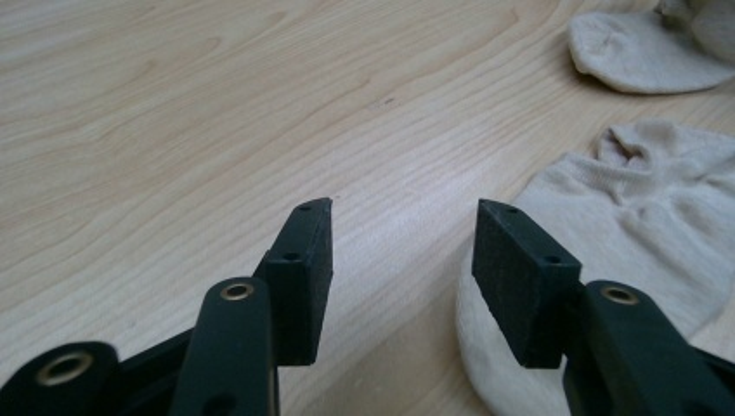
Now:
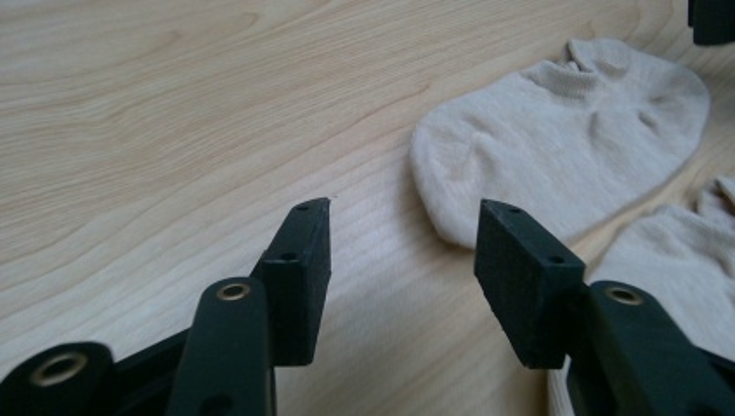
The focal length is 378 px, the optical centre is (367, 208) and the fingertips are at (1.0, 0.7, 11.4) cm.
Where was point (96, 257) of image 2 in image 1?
[101, 245]
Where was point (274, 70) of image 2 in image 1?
[237, 82]
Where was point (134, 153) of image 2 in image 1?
[125, 162]
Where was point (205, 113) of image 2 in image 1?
[181, 124]
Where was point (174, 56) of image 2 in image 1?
[151, 81]
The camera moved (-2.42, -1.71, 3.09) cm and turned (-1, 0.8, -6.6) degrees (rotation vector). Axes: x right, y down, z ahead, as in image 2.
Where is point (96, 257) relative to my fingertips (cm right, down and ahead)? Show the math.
Same point in image 1: (101, 245)
Lens distortion: small
With the camera's turn undone = (101, 245) rotated by (1, -0.8, 6.6) degrees = (91, 207)
Parallax in y = 207 − 257 = -50 px
Pixels from centre = 207 − 208 = -1 px
Depth = (focal length × move down − pixels from centre × move ahead) ÷ parallax = (378 × (-1.71) − (-1) × 3.09) ÷ (-50) = (-646.38 − (-3.09)) ÷ (-50) = -643.29 ÷ (-50) = 12.9 cm
Right of the camera ≈ -9.4 cm
Down from the camera ≈ 1.7 cm
Offset = (right, down, depth) − fingertips = (-9.4, 1.7, 12.9) − (1.0, 0.7, 11.4) = (-10.4, 1.0, 1.5) cm
Between the fingers? no
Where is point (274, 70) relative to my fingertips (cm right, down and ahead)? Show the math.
Same point in image 1: (237, 82)
Lens distortion: small
With the camera's turn undone = (237, 82) rotated by (1, -0.8, 6.6) degrees = (246, 59)
Parallax in x = 246 − 274 = -28 px
Pixels from centre = 246 − 367 = -121 px
Depth = (focal length × move right − pixels from centre × move ahead) ÷ parallax = (378 × (-2.42) − (-121) × 3.09) ÷ (-28) = (-914.76 − (-373.89)) ÷ (-28) = -540.87 ÷ (-28) = 19.3 cm
Right of the camera = (x − centre x) × depth ÷ focal length = (274 − 367) × 19.3 ÷ 378 = -4.7 cm
Down from the camera = (y − centre y) × depth ÷ focal length = (70 − 208) × 19.3 ÷ 378 = -7.0 cm
Offset = (right, down, depth) − fingertips = (-4.7, -7.0, 19.3) − (1.0, 0.7, 11.4) = (-5.7, -7.7, 7.9) cm
Between the fingers? no
